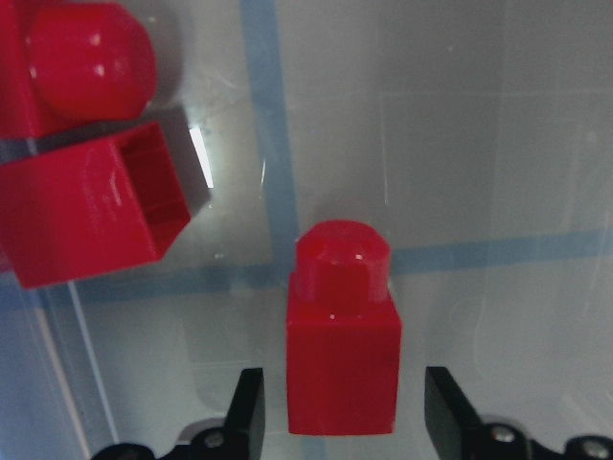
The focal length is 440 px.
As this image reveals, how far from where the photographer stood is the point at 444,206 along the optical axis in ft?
0.469

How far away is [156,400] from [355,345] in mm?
90

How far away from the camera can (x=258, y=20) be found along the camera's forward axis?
12.2 centimetres

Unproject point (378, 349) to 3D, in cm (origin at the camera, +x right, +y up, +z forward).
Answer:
(1.8, -3.1, 11.7)

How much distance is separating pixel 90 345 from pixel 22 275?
58 mm

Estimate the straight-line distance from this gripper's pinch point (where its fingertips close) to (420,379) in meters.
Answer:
0.030

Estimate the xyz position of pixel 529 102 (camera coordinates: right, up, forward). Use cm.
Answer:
(6.6, 3.9, 13.3)

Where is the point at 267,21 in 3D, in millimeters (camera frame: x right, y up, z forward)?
(-11, 58, 123)

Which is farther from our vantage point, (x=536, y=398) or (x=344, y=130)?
(x=536, y=398)

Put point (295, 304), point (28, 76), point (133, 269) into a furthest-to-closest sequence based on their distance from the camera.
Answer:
point (133, 269), point (295, 304), point (28, 76)

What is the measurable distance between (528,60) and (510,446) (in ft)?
0.342

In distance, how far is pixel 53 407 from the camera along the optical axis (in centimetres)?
15.7

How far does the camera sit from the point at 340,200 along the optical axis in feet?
0.463

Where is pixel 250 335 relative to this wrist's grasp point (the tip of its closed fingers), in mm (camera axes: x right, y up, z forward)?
(-33, 21, -4)

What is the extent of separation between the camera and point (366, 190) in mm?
140

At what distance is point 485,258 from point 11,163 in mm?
138

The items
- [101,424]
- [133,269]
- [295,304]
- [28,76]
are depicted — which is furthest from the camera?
[101,424]

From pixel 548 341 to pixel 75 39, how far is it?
0.567 feet

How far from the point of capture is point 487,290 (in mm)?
154

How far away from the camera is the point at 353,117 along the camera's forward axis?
132 millimetres

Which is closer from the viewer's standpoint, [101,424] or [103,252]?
[103,252]

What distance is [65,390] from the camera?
160 millimetres

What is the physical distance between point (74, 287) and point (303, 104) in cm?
9.6

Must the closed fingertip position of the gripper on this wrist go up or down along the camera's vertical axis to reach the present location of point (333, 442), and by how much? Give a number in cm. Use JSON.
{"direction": "down", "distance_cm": 2.6}

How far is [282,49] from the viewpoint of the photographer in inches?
4.92

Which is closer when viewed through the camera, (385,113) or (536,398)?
(385,113)

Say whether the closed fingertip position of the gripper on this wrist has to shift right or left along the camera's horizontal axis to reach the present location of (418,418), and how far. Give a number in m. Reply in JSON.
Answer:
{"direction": "right", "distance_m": 0.030}
